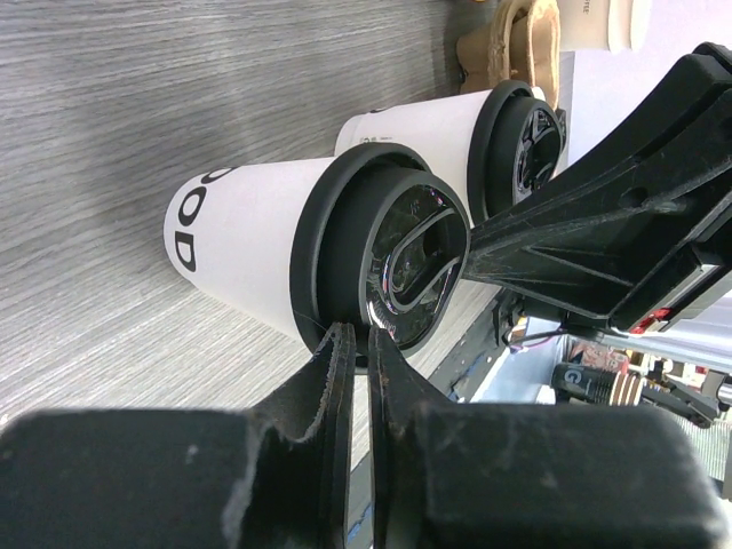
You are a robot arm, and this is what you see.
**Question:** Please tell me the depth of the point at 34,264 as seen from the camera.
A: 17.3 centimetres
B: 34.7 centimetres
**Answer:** A: 17.3 centimetres

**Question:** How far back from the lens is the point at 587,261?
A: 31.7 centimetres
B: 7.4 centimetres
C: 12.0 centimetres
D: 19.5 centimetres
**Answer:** D: 19.5 centimetres

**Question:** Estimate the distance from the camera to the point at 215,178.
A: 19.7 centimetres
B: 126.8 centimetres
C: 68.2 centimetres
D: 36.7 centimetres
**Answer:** A: 19.7 centimetres

